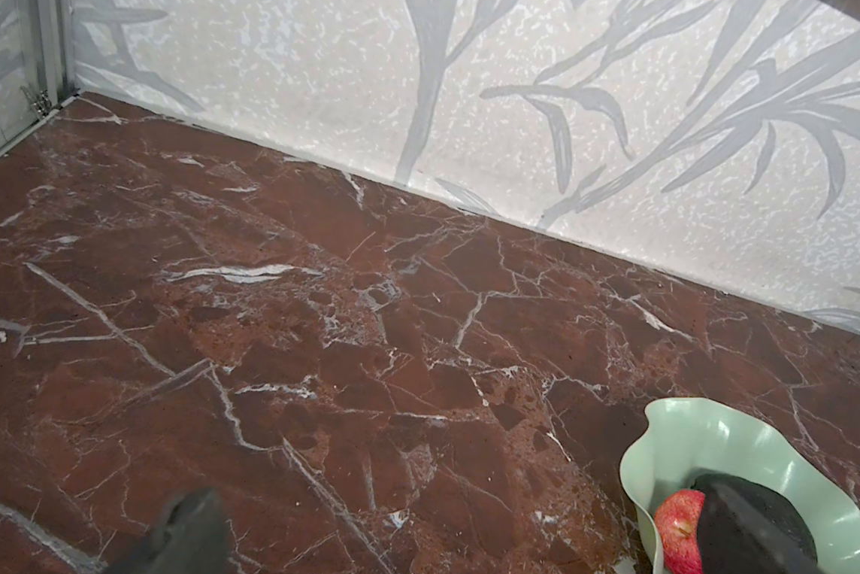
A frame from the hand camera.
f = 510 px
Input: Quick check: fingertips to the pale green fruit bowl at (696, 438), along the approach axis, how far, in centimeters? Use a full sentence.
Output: For the fingertips to be even with the pale green fruit bowl at (696, 438), the arm must advance 24.2 centimeters.
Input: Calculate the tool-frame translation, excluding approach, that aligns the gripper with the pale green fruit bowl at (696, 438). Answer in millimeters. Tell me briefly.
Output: You'd move 202 millimeters right and 250 millimeters down.
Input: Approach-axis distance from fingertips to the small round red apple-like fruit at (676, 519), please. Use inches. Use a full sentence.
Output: Projected onto the approach axis, the distance from the fingertips to the small round red apple-like fruit at (676, 519) comes to 7.0 inches.
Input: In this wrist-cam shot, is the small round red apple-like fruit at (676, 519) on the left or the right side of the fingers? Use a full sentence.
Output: The side of the gripper that the small round red apple-like fruit at (676, 519) is on is the right.
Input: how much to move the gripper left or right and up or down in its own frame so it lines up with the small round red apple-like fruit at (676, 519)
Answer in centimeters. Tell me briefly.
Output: You'd move 16.1 centimeters right and 25.7 centimeters down.
